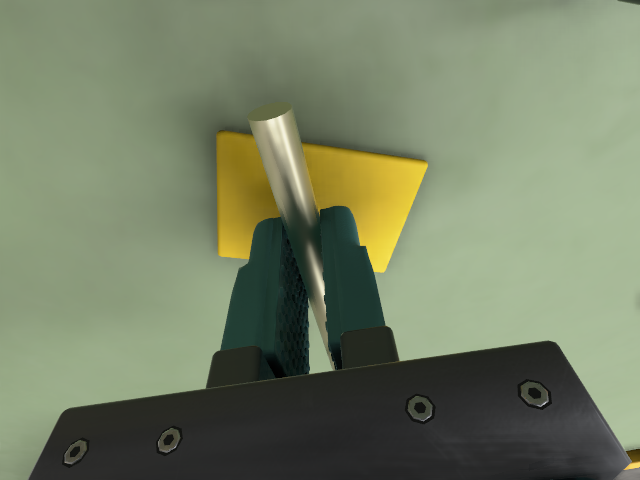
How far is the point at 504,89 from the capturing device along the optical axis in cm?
12.6

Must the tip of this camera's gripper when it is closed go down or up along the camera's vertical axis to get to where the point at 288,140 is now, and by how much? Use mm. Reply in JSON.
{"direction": "up", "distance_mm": 31}

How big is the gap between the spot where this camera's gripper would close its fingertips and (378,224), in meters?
0.040

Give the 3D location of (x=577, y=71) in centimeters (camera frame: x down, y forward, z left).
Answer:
(-5.8, 12.3, -8.9)

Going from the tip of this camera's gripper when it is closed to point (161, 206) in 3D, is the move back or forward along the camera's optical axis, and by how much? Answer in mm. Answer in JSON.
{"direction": "forward", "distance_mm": 21}

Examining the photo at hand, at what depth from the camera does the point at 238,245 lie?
163mm

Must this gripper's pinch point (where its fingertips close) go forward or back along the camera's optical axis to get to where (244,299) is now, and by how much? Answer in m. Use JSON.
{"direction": "back", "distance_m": 0.039}

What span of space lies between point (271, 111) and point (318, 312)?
0.077m

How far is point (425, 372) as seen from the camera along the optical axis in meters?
0.062

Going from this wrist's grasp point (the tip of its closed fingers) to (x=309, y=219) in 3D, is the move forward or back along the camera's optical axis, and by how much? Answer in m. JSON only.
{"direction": "back", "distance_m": 0.021}

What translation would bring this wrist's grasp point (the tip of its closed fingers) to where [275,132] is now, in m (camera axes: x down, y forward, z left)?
(-0.032, -0.041, 0.009)

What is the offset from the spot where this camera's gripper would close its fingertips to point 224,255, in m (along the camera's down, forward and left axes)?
(0.003, 0.035, 0.042)

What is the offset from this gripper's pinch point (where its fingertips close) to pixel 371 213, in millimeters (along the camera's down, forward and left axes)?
(-16, 23, -25)

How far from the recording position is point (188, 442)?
6.1cm

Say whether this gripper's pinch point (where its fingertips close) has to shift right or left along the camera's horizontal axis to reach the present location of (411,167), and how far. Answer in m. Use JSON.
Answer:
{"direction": "right", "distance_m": 0.038}

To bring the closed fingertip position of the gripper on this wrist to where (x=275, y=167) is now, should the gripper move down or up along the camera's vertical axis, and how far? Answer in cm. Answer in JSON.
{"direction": "up", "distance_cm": 2.4}

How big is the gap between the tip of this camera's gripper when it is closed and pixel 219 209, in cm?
4.7

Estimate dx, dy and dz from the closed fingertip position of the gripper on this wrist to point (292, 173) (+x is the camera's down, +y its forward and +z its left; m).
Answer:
(-0.023, -0.033, 0.005)
